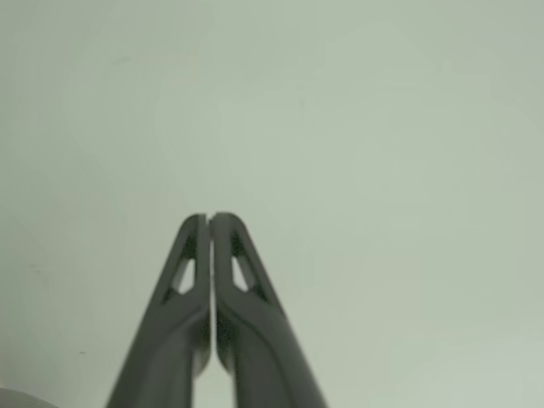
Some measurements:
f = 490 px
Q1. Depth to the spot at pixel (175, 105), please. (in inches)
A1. about 25.1 in

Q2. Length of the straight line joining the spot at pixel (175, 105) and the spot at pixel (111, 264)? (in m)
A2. about 0.296 m

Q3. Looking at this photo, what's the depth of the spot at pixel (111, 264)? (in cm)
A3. about 76.7 cm

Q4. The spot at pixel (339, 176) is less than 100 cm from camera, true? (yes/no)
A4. yes

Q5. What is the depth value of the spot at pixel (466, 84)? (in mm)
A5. about 667 mm

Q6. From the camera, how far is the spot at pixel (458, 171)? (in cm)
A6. about 73.6 cm

